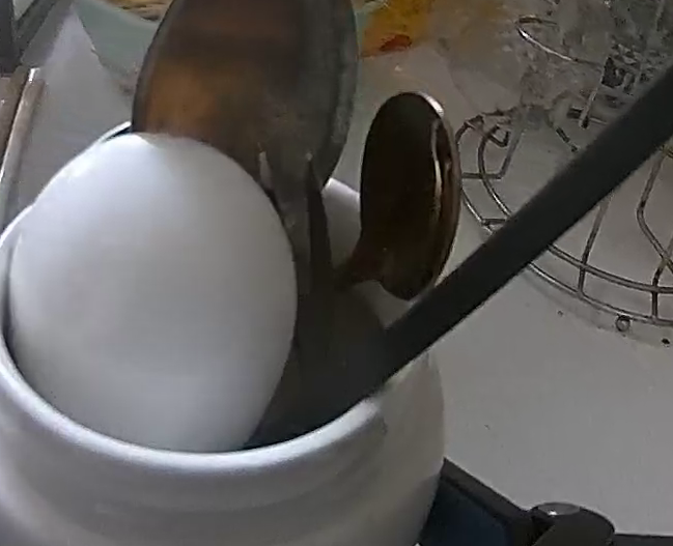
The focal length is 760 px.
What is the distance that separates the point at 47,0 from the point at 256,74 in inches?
16.63

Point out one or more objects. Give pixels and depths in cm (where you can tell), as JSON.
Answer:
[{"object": "brass spoon", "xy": [409, 195]}, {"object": "wire glass stand", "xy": [627, 226]}, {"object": "long black handle", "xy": [647, 103]}, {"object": "dark metal spoon", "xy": [254, 29], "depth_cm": 8.9}, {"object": "white spoon", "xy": [150, 290], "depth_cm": 8.5}, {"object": "white ceramic jar", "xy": [181, 507], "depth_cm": 7.9}]

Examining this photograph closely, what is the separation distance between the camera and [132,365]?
0.278ft

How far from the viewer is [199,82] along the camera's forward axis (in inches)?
3.54

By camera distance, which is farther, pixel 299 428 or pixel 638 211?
pixel 638 211

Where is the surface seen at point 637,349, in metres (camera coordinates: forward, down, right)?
(0.291, 0.030, 0.123)

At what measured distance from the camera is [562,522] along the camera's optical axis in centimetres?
8.9

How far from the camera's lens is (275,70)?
0.296ft

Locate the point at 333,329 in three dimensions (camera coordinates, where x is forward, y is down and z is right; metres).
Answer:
(0.095, 0.007, 0.000)

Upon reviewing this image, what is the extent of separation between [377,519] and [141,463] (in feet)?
0.108

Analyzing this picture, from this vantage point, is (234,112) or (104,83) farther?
(104,83)

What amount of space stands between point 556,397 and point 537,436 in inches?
0.82

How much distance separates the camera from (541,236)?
2.98 inches

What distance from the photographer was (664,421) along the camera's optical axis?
0.265m

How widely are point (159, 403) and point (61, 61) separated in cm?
36.9

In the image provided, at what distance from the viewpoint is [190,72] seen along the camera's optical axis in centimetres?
9.0

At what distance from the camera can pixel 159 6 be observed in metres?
0.343

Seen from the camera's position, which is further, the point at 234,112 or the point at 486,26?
the point at 486,26
